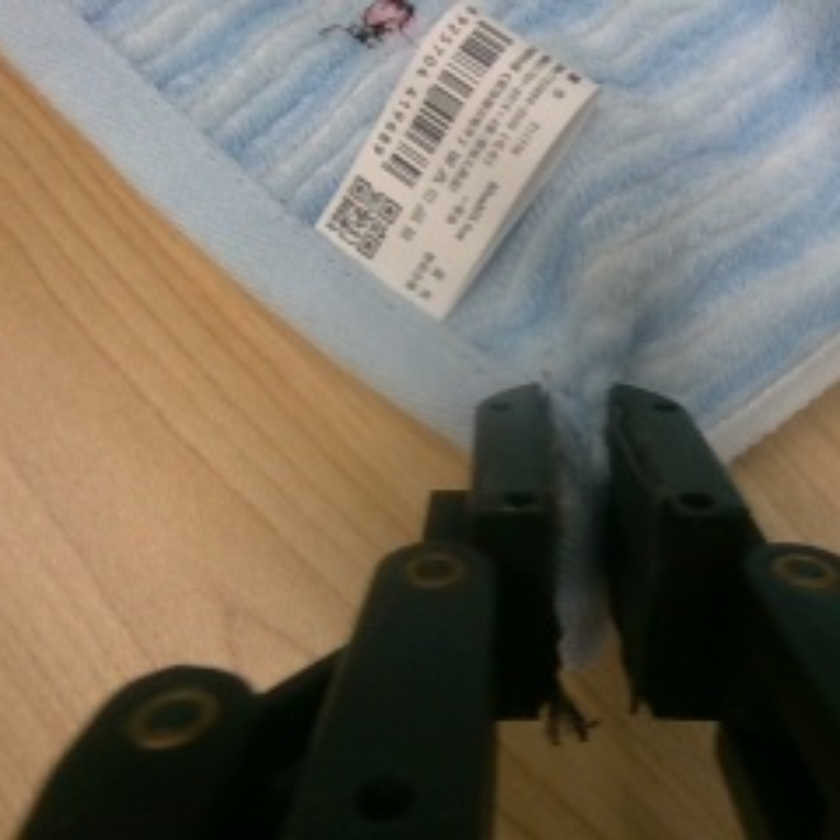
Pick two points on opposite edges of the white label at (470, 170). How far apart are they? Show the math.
Physical span ~ 2.7 cm
Edge pixels: (383, 112), (525, 207)
Apparent span = sqrt((525 - 383)**2 + (207 - 112)**2) = 171 px
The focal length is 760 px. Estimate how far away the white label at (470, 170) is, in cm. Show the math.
Depth = focal length * physical span / apparent span = 760 * 2.7 / 171 = 12.0 cm
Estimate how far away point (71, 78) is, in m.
0.125
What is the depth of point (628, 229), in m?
0.111
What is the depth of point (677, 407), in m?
0.093
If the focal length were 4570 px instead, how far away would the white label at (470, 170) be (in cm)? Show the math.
Depth = focal length * physical span / apparent span = 4570 * 2.7 / 171 = 72.2 cm
